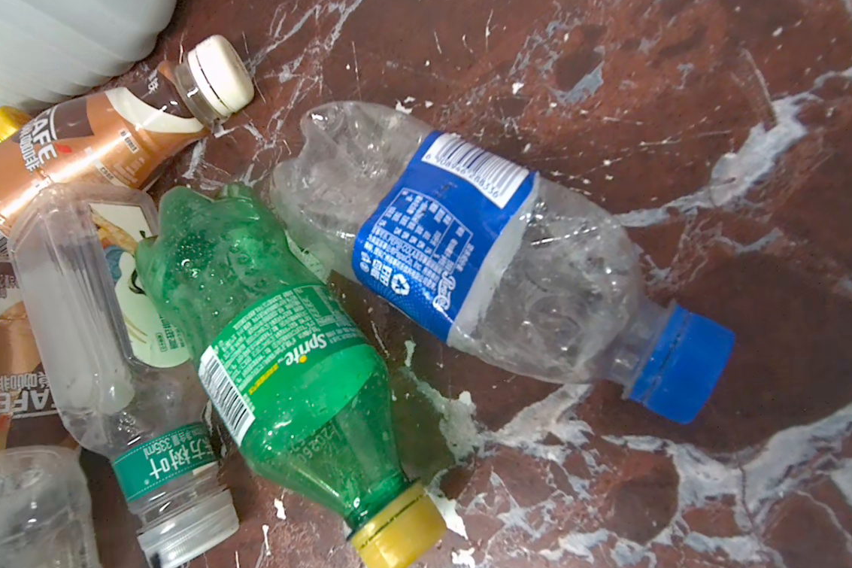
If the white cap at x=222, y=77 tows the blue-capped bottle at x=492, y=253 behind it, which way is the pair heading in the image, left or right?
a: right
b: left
b: left
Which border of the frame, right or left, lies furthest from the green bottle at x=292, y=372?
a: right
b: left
a: right
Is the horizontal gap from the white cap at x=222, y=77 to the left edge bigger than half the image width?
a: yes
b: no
b: no
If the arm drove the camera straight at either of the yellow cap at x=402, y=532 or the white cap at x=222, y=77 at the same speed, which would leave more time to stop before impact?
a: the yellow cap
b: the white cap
b: the white cap
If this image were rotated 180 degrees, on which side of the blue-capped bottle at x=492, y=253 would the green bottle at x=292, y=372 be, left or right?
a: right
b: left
a: right
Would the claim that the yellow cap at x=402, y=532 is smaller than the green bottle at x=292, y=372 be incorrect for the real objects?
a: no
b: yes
a: no
